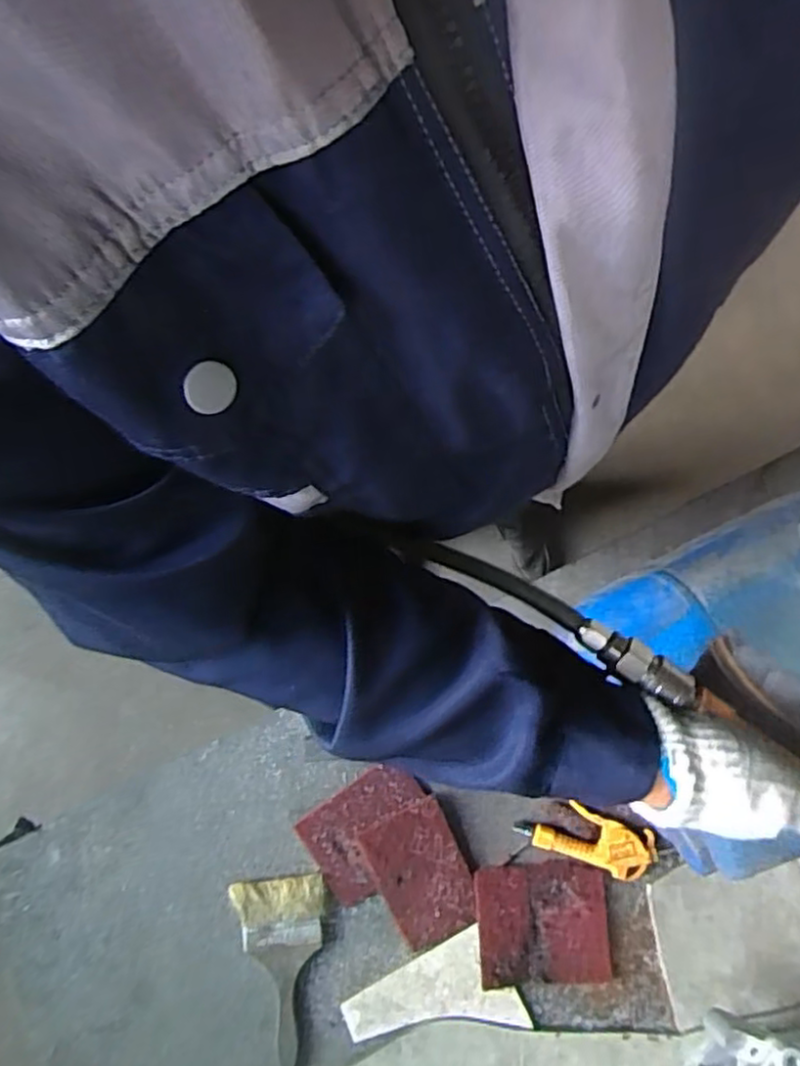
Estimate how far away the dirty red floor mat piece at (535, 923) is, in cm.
79.9
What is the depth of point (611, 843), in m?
0.80
